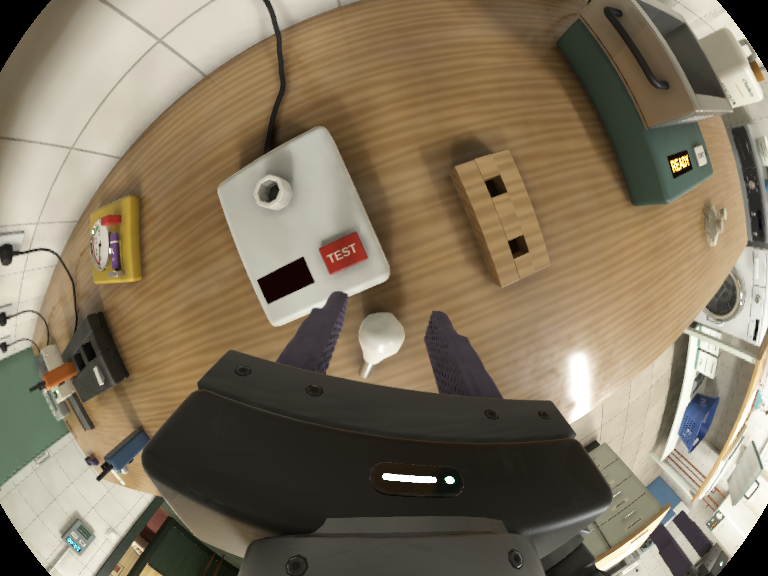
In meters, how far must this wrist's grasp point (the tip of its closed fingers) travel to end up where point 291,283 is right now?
0.090

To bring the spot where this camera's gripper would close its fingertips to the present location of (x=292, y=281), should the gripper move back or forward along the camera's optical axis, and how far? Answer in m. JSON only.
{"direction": "forward", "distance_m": 0.031}

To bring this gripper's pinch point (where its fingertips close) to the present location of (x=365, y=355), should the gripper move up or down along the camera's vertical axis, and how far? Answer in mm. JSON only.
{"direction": "down", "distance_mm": 44}

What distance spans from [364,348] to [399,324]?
0.039m

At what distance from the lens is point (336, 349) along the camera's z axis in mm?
273

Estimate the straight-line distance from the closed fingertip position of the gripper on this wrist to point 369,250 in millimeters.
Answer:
58

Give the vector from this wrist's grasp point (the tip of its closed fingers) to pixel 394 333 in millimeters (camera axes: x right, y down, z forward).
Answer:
(7, 19, 45)

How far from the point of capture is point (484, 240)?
22.7 cm

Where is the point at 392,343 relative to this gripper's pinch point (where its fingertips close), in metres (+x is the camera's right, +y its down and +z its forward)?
(0.005, 0.028, 0.043)

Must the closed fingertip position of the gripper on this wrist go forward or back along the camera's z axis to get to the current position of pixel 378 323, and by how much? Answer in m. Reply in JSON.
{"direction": "forward", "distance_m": 0.046}

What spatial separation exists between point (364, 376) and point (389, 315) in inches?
3.03

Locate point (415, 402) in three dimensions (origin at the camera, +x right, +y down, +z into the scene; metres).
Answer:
(0.009, 0.031, 0.068)

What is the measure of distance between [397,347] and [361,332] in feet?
0.115

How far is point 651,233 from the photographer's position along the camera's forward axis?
0.776 feet

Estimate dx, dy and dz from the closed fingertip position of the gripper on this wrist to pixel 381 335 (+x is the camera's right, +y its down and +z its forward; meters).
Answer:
(-0.004, 0.020, 0.041)

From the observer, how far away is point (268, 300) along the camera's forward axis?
8.62 inches

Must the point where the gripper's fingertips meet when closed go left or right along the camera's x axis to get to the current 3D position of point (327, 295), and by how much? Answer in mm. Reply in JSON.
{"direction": "left", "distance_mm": 49}

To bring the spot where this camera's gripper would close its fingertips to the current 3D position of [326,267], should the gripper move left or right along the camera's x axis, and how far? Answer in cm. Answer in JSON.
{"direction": "left", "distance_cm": 4.8}

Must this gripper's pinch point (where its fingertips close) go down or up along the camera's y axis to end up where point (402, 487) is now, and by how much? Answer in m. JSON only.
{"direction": "down", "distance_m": 0.017}

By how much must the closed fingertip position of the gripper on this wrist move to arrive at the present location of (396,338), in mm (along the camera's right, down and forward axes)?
(9, 24, 45)
